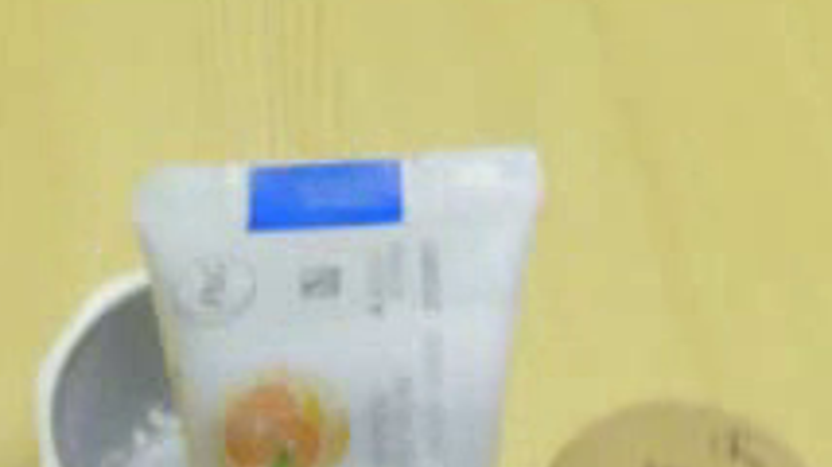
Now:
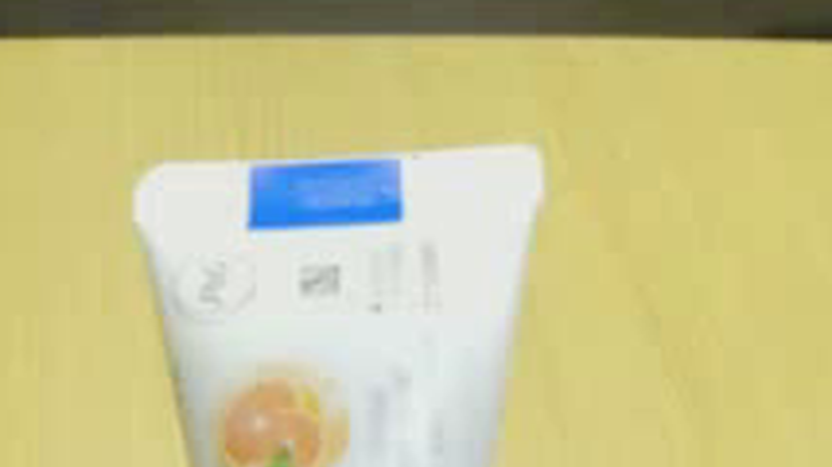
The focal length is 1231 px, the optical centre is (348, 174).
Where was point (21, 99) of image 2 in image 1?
out of view
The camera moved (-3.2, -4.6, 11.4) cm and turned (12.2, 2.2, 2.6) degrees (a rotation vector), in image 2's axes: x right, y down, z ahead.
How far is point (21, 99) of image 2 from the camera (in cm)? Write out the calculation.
Same point in image 1: out of view, so can't triangulate
Depth by eye: about 46.8 cm
